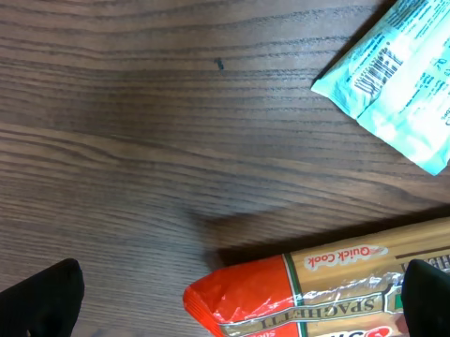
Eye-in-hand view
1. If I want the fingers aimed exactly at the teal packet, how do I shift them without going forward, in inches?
right 3.9, up 1.8
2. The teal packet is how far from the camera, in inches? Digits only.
6.2
